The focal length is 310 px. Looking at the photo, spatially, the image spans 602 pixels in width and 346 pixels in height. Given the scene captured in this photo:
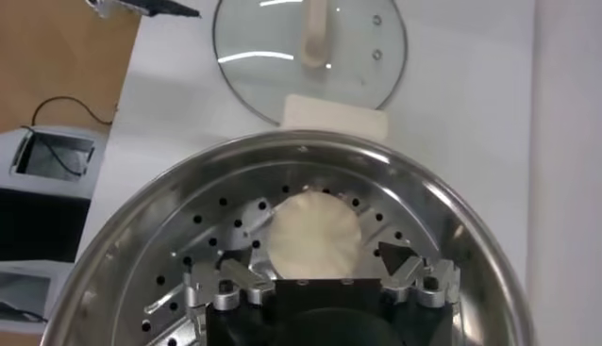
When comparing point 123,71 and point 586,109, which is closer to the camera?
point 586,109

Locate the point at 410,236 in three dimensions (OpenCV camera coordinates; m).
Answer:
(0.096, 0.055, 0.270)

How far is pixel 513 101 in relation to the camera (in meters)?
0.471

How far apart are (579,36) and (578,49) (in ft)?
0.063

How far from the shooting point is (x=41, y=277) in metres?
0.816

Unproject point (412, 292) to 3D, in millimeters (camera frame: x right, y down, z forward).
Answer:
(55, 59, 151)

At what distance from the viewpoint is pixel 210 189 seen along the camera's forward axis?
0.835 feet

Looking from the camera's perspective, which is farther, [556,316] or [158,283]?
[556,316]

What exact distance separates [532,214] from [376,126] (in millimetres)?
358

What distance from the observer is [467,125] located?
45.7 centimetres

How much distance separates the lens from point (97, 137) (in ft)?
3.033

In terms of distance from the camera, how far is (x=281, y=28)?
460mm

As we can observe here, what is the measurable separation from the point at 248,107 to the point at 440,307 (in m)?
0.360

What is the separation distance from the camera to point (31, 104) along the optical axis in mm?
1118

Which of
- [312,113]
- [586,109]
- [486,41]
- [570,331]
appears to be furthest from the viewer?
[486,41]

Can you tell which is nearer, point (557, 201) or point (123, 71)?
point (557, 201)

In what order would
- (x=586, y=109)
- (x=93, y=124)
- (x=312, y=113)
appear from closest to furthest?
(x=312, y=113) → (x=586, y=109) → (x=93, y=124)

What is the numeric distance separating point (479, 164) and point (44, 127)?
1.112m

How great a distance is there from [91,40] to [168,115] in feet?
3.433

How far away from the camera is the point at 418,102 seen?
0.456 meters

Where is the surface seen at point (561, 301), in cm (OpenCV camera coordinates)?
(32.3, 15.8, 37.5)

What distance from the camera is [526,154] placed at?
458mm

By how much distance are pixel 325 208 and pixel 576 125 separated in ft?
1.273
